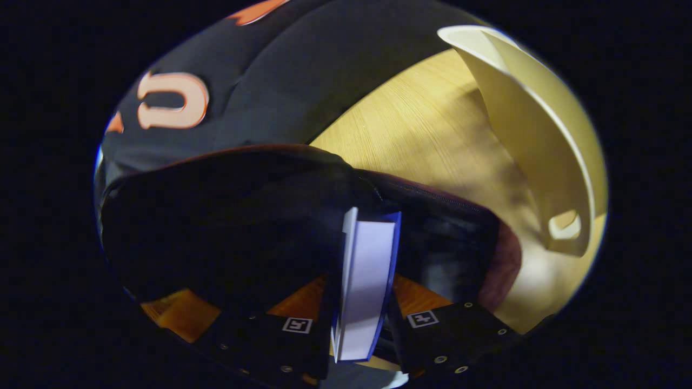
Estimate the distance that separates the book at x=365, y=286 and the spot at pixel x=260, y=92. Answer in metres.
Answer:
approx. 0.463 m
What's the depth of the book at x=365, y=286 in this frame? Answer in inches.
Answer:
approx. 3.9 in
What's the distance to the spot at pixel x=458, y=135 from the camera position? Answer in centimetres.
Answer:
approx. 21.2 cm
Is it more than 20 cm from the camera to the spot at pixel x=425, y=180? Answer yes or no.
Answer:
yes
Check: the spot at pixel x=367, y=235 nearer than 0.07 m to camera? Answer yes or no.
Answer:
no
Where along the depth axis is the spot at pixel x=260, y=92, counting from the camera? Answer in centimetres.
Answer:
approx. 29.5 cm
